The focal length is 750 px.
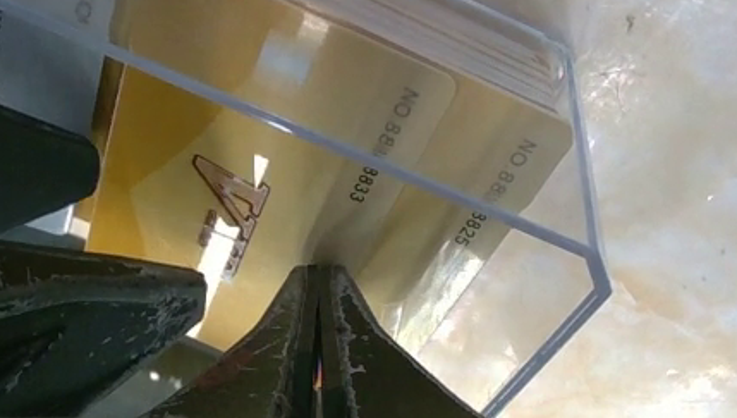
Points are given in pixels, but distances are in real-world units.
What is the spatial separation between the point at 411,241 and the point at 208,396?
65 millimetres

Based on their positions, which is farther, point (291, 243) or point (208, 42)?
point (291, 243)

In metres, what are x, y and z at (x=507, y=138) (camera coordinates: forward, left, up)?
(0.125, -0.023, 0.012)

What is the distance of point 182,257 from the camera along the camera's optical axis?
154mm

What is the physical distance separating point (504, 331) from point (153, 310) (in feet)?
0.320

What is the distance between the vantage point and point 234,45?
4.80 inches

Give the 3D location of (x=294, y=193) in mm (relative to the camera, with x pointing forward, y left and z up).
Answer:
(138, 14, 3)

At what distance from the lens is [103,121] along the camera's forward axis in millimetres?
155

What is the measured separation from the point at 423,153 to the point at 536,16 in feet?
0.121

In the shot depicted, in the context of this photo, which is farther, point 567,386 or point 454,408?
point 567,386

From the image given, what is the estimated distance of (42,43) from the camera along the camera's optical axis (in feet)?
0.465

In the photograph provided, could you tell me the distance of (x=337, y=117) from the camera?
0.417ft

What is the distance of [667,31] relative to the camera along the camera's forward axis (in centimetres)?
13.8

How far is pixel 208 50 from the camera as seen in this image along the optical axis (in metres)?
0.123

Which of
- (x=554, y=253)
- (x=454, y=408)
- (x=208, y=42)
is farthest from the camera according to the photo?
(x=554, y=253)

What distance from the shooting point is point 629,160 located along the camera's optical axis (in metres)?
0.156

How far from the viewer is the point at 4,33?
141 millimetres

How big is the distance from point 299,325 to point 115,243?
6.5 cm

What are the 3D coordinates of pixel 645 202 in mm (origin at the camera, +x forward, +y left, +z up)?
(161, -59, 2)

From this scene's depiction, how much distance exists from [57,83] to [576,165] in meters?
0.109

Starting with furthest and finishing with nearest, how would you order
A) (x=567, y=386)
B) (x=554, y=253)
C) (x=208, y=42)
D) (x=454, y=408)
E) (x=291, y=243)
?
1. (x=567, y=386)
2. (x=554, y=253)
3. (x=291, y=243)
4. (x=208, y=42)
5. (x=454, y=408)

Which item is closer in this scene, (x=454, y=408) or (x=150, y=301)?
(x=454, y=408)

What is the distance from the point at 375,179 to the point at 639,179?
0.061m
